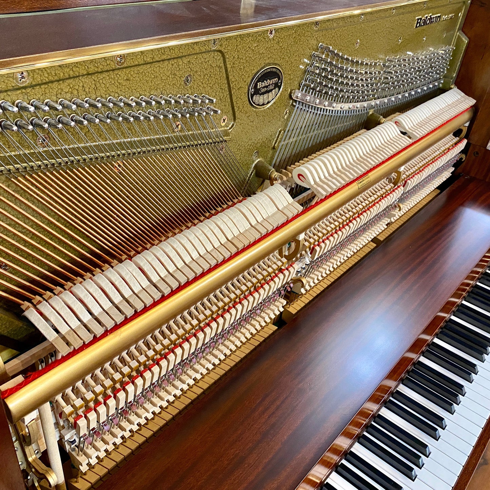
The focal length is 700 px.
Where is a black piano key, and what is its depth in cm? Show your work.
Pixel: (403, 435)
Edges: (376, 417), (429, 453)
Size in pixels = √((429 - 376)² + (453 - 417)²) = 64 px
Real size ≈ 8.3 cm
Depth = focal length × real size / size in pixels = 700 × 8.3 / 64 = 90.8 cm
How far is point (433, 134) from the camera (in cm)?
109.7
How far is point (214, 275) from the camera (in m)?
0.759
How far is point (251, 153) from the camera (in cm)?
88.2
